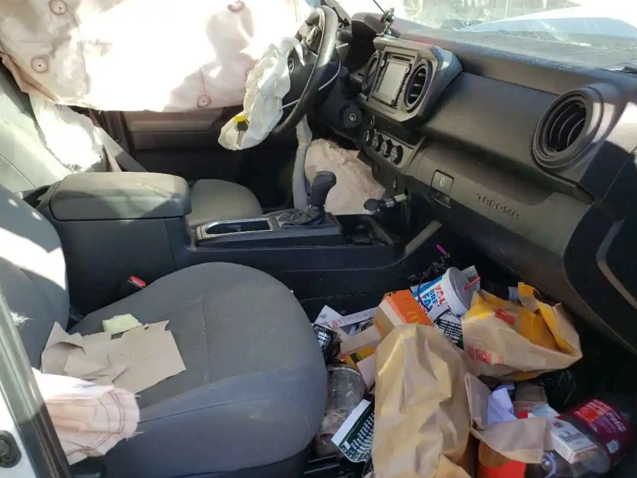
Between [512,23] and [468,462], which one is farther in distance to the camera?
[512,23]

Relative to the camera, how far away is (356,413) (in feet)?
4.18

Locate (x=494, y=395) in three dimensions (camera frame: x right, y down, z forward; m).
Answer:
(0.35, 0.31, 1.21)

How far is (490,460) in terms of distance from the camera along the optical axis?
1.11 meters

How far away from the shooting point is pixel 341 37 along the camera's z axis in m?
1.98

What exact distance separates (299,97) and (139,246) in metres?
0.67

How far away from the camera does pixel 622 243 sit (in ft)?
3.07

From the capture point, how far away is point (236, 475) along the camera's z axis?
1.08m

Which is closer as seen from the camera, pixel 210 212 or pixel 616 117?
pixel 616 117

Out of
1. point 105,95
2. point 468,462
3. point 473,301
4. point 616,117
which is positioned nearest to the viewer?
point 616,117

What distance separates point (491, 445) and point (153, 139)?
1.67 metres

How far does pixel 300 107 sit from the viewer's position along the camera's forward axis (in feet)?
5.81

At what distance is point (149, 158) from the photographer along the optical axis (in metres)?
2.28

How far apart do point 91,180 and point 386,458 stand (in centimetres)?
100

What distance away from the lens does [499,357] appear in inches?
46.2

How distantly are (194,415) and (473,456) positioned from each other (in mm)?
530

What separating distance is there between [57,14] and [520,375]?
1.68 m

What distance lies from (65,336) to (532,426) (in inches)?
36.1

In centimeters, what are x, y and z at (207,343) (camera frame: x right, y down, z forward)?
(-22, 21, 120)

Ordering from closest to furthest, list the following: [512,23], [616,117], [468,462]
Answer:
1. [616,117]
2. [468,462]
3. [512,23]

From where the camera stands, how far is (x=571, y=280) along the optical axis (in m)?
1.00

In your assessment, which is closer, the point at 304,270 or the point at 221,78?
the point at 304,270

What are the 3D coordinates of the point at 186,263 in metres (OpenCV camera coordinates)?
(-0.34, 0.06, 1.56)
